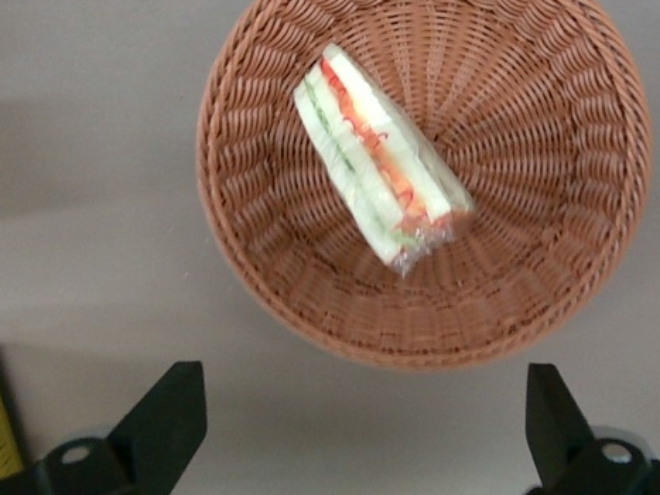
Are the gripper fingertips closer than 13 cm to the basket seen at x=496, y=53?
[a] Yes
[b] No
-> b
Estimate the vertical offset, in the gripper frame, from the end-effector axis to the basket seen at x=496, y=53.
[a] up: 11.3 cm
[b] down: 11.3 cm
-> a
